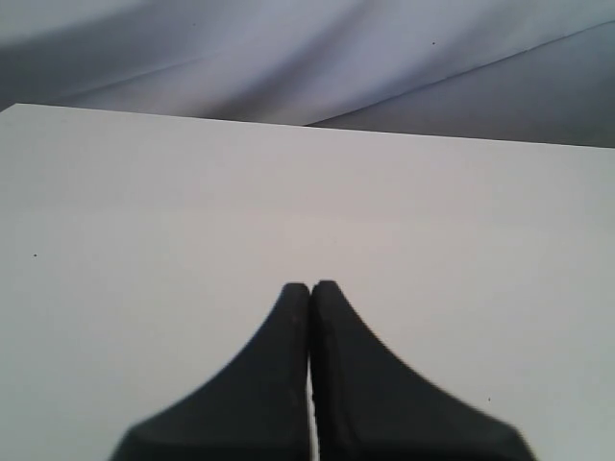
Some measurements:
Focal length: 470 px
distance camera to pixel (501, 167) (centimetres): 60.4
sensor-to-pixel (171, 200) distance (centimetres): 50.5
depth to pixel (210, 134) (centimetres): 65.0
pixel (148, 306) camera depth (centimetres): 37.2
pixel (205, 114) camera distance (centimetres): 93.6
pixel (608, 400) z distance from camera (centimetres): 32.0
